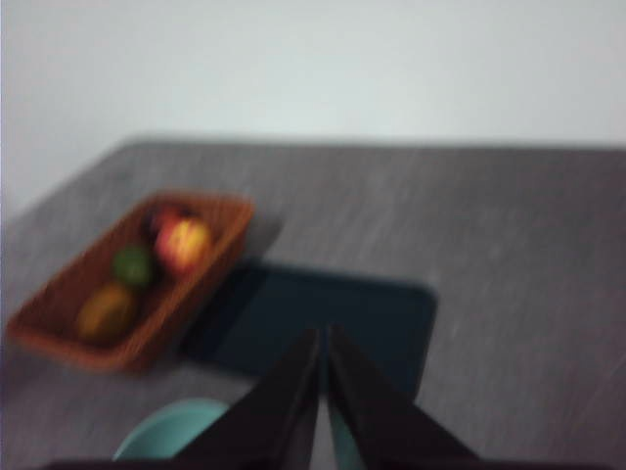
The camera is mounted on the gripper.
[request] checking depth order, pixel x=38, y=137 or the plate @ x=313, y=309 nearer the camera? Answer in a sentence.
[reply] Of pixel x=38, y=137 and the plate @ x=313, y=309, the shallower in depth is the plate @ x=313, y=309.
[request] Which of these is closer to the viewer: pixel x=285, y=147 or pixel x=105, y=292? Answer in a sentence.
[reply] Between pixel x=285, y=147 and pixel x=105, y=292, the one that comes first in depth is pixel x=105, y=292.
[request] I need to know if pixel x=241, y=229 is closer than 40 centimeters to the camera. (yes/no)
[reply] No.
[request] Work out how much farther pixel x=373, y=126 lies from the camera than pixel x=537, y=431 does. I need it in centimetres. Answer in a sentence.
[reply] From the camera, pixel x=373, y=126 is more distant than pixel x=537, y=431 by 42 centimeters.
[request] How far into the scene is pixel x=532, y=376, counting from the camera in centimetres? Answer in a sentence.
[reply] The range from the camera to pixel x=532, y=376 is 41 centimeters.
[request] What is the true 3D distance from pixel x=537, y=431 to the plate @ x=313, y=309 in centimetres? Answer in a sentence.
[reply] The plate @ x=313, y=309 lies at a distance from pixel x=537, y=431 of about 25 centimeters.
